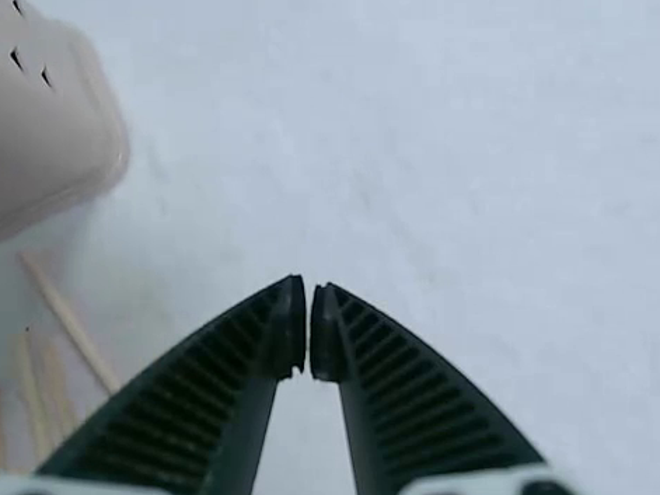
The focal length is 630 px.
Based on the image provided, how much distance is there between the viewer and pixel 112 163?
0.778ft

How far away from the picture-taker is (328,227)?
0.759 ft

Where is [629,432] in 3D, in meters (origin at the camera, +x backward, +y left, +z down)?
(-0.214, -0.101, 0.062)

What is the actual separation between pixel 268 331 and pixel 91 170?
0.461 feet

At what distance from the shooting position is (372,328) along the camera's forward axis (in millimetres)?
120

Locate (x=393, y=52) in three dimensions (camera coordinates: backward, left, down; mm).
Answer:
(-234, -24, -73)

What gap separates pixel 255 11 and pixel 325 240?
0.305 feet

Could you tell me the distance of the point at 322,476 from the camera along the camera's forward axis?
22.3 centimetres

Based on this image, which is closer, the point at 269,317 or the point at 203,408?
the point at 203,408

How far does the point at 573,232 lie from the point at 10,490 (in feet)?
0.635

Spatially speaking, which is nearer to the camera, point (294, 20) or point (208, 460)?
point (208, 460)

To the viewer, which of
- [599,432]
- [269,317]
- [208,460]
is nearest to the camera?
[208,460]

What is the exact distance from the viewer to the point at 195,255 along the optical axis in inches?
9.28

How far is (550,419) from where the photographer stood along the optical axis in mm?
217

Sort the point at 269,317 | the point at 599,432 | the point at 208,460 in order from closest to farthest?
the point at 208,460 < the point at 269,317 < the point at 599,432

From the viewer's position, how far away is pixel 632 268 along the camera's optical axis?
21.8 centimetres

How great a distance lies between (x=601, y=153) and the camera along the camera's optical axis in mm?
223

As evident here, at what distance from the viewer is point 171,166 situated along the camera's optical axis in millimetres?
240

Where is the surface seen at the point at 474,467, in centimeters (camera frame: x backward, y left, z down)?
(-8.6, -1.9, 2.9)

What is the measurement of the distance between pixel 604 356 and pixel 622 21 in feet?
0.397

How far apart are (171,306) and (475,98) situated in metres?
0.135

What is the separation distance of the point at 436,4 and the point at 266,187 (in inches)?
3.69
